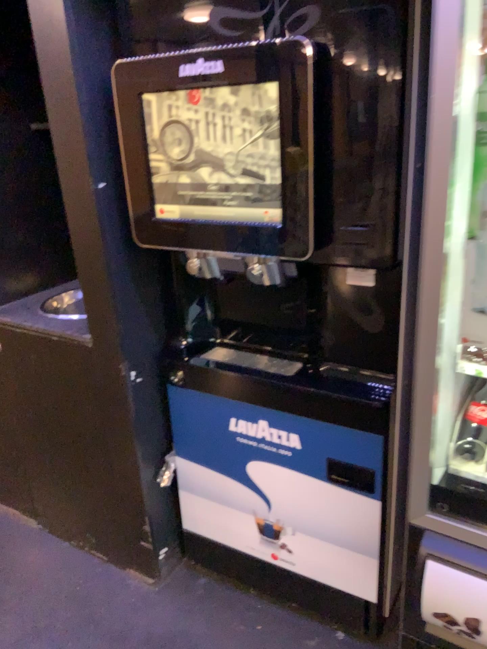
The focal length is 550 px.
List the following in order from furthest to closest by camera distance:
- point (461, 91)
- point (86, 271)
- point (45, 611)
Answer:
point (45, 611), point (86, 271), point (461, 91)

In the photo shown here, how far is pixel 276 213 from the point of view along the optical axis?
1.17 metres

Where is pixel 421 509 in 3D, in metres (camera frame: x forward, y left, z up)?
(1.21, -0.40, -0.43)

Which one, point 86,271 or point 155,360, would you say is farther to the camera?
point 155,360

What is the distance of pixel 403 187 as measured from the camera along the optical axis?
1.13 meters

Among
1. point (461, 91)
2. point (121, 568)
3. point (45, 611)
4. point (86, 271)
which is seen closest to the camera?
point (461, 91)

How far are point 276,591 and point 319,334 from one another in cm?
85

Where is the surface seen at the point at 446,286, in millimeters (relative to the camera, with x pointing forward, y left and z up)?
(1076, -403, 61)

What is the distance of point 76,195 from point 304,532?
1056 mm

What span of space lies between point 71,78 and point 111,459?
1050 mm

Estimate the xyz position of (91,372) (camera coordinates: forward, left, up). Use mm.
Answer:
(1550, 430, -157)

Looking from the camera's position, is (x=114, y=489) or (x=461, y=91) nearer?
(x=461, y=91)

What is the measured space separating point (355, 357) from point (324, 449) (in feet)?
0.81

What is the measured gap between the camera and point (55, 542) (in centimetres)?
192

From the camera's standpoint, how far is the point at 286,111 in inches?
41.1

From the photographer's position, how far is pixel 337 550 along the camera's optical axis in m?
1.44

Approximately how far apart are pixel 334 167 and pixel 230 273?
1.30 ft

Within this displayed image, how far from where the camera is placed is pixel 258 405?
4.64 ft

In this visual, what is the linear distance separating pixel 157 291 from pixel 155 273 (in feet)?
0.16

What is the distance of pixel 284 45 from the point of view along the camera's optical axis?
3.30ft

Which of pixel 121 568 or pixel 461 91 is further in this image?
pixel 121 568

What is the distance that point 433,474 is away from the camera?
1348mm

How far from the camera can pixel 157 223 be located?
1.32 m
